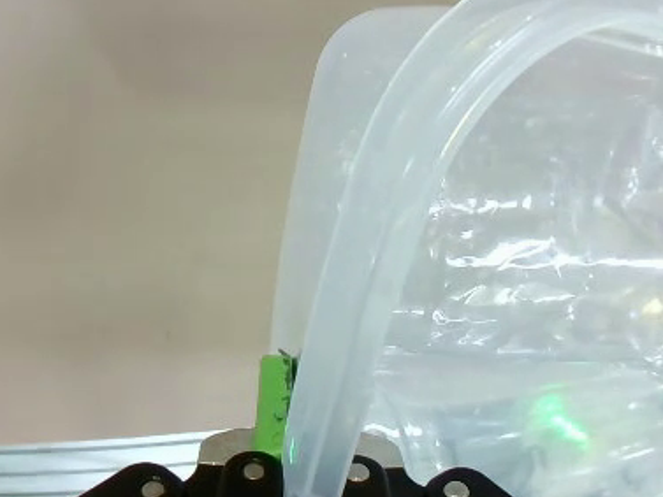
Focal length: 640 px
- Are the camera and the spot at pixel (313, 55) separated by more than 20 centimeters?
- yes
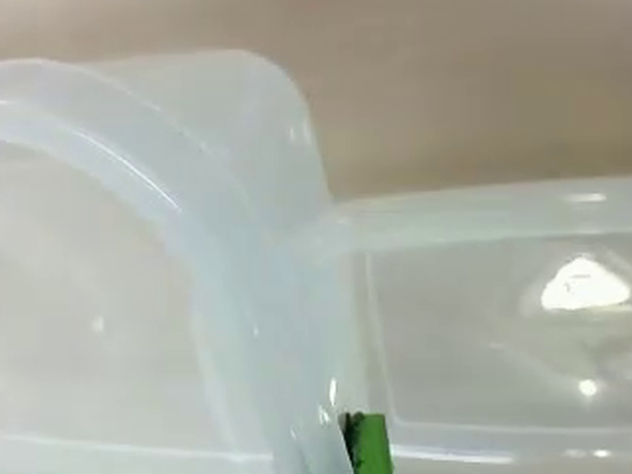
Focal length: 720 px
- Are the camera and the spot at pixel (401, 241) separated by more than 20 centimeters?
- yes
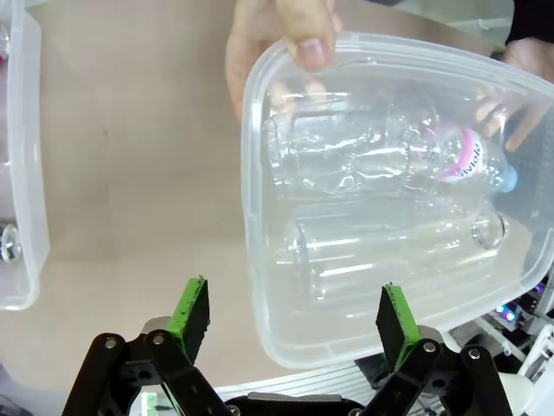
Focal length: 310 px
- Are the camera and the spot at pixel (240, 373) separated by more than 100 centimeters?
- no
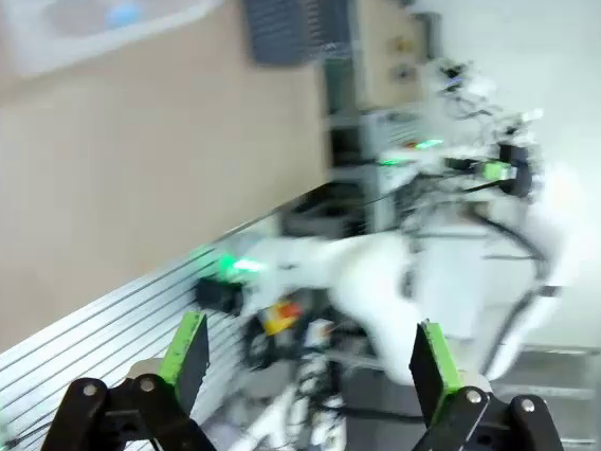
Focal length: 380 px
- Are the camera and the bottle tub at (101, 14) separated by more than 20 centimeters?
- yes
